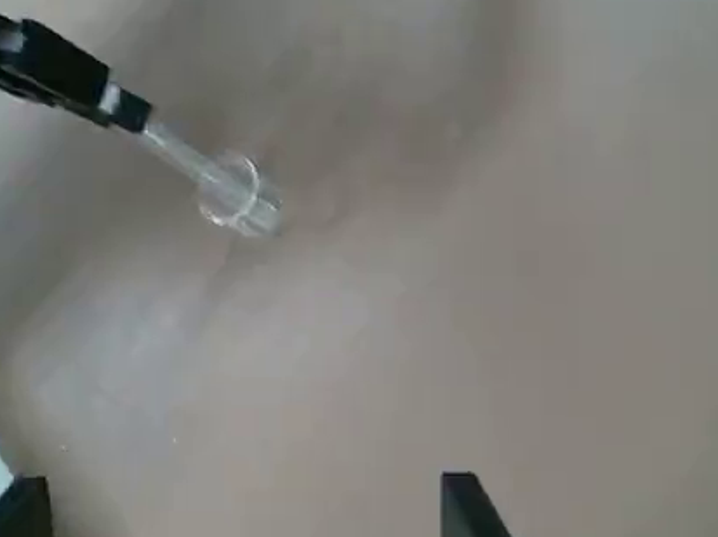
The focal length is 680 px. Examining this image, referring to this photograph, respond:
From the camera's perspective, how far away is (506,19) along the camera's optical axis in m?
0.49

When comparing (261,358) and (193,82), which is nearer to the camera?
(261,358)

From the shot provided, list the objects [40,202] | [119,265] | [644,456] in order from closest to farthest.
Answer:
[644,456] < [119,265] < [40,202]

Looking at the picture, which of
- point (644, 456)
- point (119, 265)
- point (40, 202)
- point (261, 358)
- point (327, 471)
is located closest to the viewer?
point (644, 456)

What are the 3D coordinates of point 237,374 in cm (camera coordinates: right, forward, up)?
(-9.1, 49.5, -7.8)

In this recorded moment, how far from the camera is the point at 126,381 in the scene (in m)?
0.52

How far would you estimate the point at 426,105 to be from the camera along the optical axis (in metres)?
0.49

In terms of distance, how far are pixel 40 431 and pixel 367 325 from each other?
0.29 metres

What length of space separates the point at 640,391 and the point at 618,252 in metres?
0.09

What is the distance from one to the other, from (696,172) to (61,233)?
0.49 m

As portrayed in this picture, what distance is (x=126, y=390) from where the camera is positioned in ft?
1.71

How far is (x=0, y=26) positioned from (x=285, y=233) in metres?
0.25

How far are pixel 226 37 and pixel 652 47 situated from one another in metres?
0.32

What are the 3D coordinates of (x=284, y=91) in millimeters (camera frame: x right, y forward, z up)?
(-60, 530, 142)

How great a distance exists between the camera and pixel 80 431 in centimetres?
52.6

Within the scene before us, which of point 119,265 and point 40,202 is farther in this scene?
point 40,202

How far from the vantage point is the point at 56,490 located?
0.52 metres

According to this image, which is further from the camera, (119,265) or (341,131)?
(119,265)

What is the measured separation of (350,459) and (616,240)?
0.22m

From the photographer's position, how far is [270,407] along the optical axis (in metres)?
0.48

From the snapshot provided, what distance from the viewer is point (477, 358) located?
0.45 metres

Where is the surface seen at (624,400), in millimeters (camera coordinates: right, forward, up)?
(156, 418, -78)

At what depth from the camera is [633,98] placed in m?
0.45
